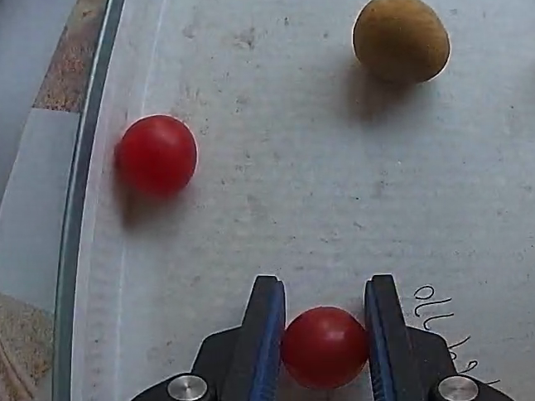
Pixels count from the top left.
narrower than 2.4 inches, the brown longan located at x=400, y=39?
yes
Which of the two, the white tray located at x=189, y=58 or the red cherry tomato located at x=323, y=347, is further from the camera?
the white tray
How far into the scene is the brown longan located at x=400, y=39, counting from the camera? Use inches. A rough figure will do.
5 inches
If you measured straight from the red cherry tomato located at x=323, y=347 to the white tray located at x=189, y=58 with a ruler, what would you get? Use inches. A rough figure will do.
4 inches
